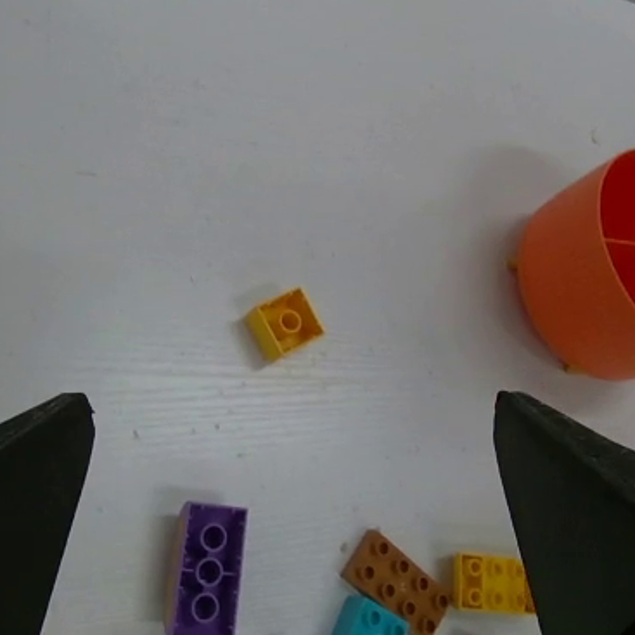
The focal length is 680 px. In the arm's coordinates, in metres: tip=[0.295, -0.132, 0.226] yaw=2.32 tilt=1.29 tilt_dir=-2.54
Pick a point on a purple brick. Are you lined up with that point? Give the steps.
Purple brick: at (203, 582)
Spot straight below the gripper: (111, 511)
Offset right in the image: about 0.043 m
Offset up in the image: about -0.033 m
Image right, in the arm's axes = (cos(yaw), sin(yaw)) = (cos(2.32), sin(2.32)) = (-0.681, 0.732)
Image up, in the arm's axes = (-sin(yaw), cos(yaw)) = (-0.732, -0.681)
Move = offset right * image right + offset up * image up = 0.043 * (-0.681, 0.732) + (-0.033) * (-0.732, -0.681) = (-0.005, 0.054) m
Target = tip + move = (0.295, -0.132) + (-0.005, 0.054) = (0.290, -0.078) m
Distance to move = sqrt((-0.005)^2 + 0.054^2) = 0.054 m
Lined up (within 0.02 m)? 0.054 >= 0.02, so no
